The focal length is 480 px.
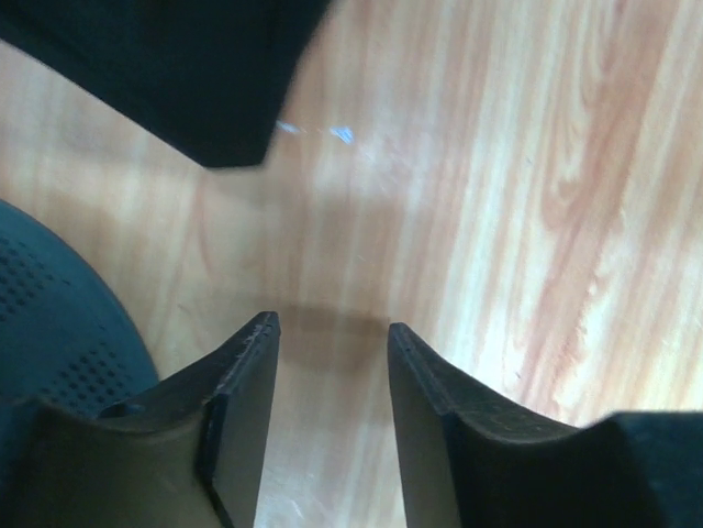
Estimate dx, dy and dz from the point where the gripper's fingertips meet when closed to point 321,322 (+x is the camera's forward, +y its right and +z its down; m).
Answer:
(0.007, -0.004, -0.001)

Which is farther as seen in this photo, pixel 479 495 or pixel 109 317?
pixel 109 317

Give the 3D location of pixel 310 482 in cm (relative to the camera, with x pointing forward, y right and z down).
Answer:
(16.2, -1.4, 7.6)

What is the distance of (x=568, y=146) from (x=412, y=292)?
0.066 meters

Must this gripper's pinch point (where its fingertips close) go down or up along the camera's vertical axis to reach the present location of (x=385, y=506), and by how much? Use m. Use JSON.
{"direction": "down", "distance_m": 0.064}

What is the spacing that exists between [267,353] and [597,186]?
11.4cm

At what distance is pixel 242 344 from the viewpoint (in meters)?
0.114

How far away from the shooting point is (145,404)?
0.077 metres

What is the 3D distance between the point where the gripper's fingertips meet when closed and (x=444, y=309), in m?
0.037

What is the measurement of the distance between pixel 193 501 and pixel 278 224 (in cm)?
9.7

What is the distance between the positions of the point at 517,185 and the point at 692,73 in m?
0.061

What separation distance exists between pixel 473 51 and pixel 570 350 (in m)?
0.100

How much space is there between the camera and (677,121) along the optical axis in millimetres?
149

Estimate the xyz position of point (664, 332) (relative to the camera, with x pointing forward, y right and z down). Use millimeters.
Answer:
(156, 101, 22)

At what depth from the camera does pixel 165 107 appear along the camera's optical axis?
7.6cm

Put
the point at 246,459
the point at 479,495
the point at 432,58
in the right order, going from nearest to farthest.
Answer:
the point at 479,495 < the point at 246,459 < the point at 432,58

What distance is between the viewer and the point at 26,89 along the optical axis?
14.7 centimetres

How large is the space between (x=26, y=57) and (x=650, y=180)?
0.201 m

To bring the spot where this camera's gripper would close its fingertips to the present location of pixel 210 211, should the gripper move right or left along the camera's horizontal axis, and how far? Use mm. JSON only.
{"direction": "left", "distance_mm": 39}

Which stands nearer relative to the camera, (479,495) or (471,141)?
(479,495)

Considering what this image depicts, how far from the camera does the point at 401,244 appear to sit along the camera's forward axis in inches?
6.02

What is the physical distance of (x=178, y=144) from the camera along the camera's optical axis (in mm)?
83

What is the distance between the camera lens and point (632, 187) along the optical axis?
0.495ft

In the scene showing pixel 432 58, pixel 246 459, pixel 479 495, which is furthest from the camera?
pixel 432 58

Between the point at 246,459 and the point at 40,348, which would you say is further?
the point at 40,348

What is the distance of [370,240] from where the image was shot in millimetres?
153

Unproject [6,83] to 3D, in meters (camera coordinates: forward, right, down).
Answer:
(0.147, -0.111, -0.058)
